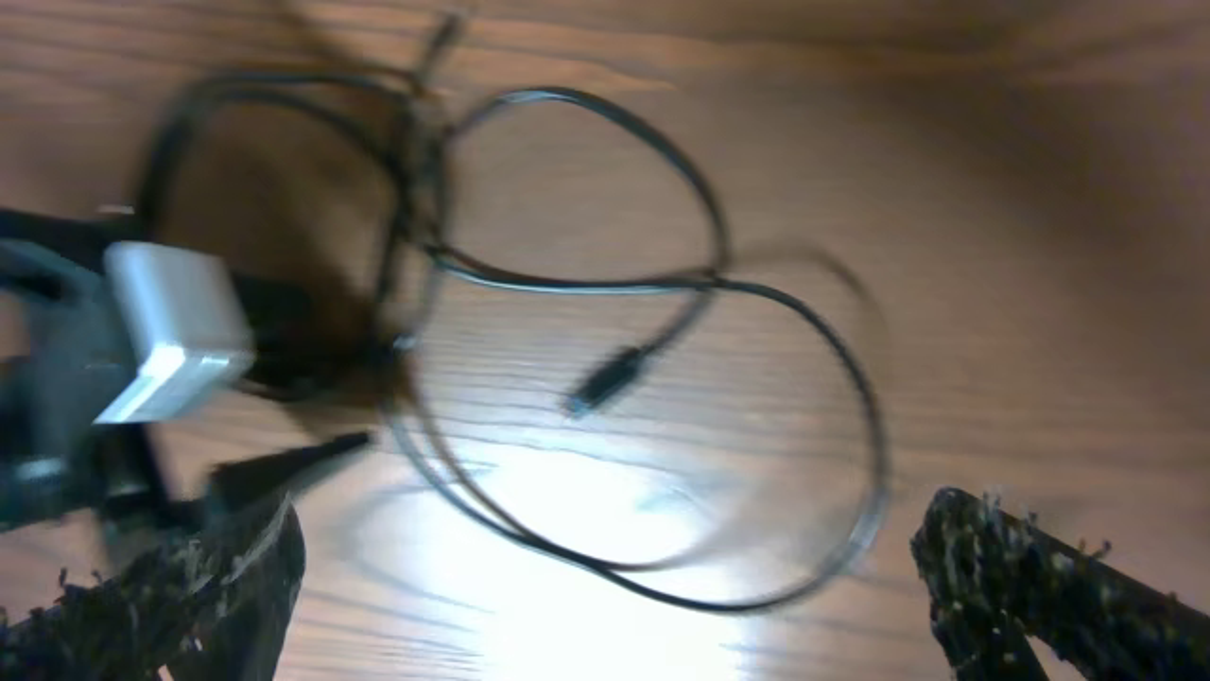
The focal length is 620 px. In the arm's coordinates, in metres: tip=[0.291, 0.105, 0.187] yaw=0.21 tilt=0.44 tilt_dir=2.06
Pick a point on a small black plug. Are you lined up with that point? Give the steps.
Small black plug: at (615, 375)
Where the gripper would land: (654, 407)
Error right in the image ≈ -0.018 m
Error up in the image ≈ 0.015 m
Image right, in the arm's axes = (cos(yaw), sin(yaw)) = (cos(0.21), sin(0.21)) = (0.978, 0.208)
Image up, in the arm's axes = (-sin(yaw), cos(yaw)) = (-0.208, 0.978)
Move = error right * image right + error up * image up = -0.018 * (0.978, 0.208) + 0.015 * (-0.208, 0.978) = (-0.021, 0.011) m
Target = tip + move = (0.291, 0.105) + (-0.021, 0.011) = (0.270, 0.116) m
Distance to move = sqrt((-0.021)^2 + 0.011^2) = 0.024 m
Lined up (within 0.02 m)? 0.024 >= 0.02, so no
